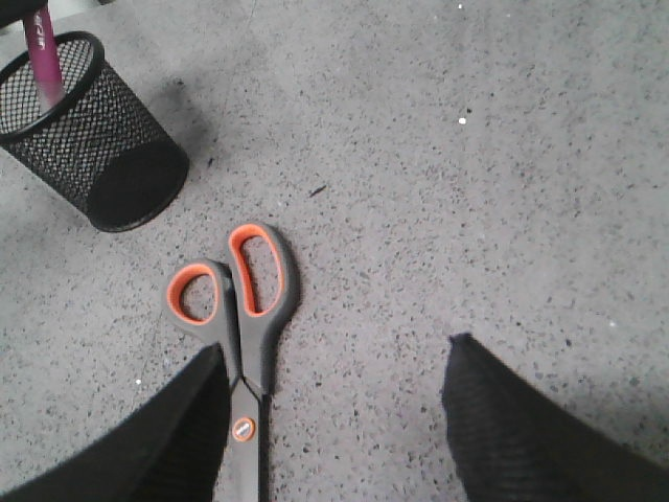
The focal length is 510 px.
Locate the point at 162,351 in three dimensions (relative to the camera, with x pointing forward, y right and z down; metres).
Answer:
(0.287, -0.098, 0.062)

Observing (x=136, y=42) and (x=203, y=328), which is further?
(x=136, y=42)

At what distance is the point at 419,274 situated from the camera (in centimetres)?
26.0

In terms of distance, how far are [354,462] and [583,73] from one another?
0.805 ft

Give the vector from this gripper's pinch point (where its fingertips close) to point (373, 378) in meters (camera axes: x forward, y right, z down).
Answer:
(0.121, 0.016, 0.032)

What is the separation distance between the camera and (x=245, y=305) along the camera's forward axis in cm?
27.3

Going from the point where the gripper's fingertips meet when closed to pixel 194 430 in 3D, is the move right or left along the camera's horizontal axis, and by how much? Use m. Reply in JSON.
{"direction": "left", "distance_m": 0.025}

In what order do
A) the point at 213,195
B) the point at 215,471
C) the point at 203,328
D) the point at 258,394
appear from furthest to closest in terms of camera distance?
the point at 213,195 > the point at 203,328 > the point at 258,394 > the point at 215,471

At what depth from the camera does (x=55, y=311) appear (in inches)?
13.09

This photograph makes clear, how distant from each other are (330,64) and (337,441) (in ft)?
0.882

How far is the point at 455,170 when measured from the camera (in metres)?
0.289

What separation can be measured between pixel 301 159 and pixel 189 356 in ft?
0.462

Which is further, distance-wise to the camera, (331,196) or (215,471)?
(331,196)

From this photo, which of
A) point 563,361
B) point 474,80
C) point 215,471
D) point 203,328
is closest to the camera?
point 215,471

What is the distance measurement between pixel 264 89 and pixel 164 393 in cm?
33.4

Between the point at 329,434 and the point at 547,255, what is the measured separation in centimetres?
13.1

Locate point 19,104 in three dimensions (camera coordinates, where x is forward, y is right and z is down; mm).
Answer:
(327, -203, -86)

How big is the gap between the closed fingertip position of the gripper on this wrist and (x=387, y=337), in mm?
133

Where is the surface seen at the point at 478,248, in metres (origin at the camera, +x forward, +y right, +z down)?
(0.257, 0.070, 0.004)

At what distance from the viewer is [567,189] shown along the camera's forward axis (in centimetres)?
25.9

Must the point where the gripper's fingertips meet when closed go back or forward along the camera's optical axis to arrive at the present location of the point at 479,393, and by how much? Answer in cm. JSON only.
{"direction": "back", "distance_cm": 2.5}

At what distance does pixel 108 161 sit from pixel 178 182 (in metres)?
0.051

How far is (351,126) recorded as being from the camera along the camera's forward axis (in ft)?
1.109

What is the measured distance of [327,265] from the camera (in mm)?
282

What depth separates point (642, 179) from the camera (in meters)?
0.249

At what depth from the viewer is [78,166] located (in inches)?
12.13

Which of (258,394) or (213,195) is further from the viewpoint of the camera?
(213,195)
